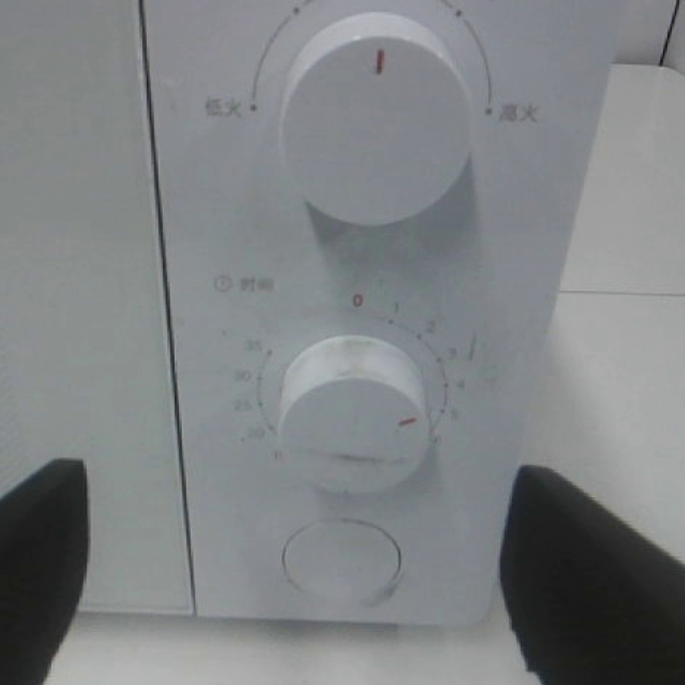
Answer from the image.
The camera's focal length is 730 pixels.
For a 61 millimetres opening, is the round button narrow enough? -> Yes
